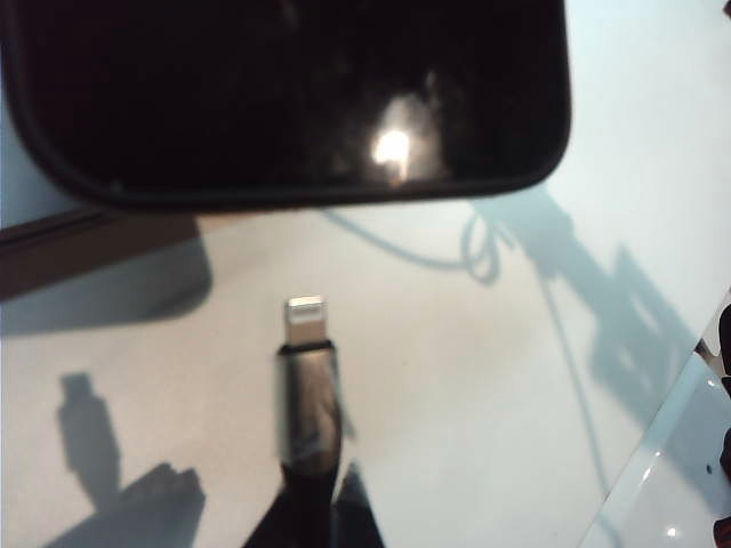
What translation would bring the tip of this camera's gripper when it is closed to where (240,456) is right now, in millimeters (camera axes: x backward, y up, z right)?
(-55, -14, -30)

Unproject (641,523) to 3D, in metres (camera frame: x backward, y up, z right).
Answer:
(-0.251, -0.120, 0.128)

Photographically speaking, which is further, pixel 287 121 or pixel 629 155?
pixel 629 155

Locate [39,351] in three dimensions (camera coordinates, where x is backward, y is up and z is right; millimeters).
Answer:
(-129, -19, -83)

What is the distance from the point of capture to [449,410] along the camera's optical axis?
0.202 m

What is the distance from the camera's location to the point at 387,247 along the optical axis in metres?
0.210

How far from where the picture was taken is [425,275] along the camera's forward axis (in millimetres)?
217

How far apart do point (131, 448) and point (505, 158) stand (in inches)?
4.60

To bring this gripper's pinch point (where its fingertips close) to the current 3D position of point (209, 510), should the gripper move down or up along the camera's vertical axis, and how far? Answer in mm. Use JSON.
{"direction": "down", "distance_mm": 26}

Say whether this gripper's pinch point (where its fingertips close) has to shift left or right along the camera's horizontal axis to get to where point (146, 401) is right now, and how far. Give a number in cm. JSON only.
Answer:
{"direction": "left", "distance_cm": 5.2}

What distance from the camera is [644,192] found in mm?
377

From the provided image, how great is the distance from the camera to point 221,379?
0.153 m

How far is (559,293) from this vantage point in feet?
0.893

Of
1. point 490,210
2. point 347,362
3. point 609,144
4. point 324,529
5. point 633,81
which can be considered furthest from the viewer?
point 633,81

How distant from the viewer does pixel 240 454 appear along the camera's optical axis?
5.90 inches

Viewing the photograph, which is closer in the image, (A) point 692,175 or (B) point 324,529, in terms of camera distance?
(B) point 324,529

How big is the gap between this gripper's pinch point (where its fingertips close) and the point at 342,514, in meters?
0.015

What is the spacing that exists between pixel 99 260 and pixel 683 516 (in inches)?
11.93

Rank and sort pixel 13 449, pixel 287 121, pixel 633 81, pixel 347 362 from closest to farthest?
pixel 287 121
pixel 13 449
pixel 347 362
pixel 633 81

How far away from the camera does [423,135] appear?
2.97 inches

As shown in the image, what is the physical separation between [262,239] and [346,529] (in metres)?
0.116

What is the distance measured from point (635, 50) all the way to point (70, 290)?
0.495m

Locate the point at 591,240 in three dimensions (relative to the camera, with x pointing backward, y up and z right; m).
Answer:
(-0.310, 0.021, 0.128)

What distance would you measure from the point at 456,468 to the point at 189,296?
116 millimetres

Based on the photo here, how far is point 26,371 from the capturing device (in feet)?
0.414

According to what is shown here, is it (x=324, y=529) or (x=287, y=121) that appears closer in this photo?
(x=287, y=121)

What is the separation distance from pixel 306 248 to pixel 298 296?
1.9 cm
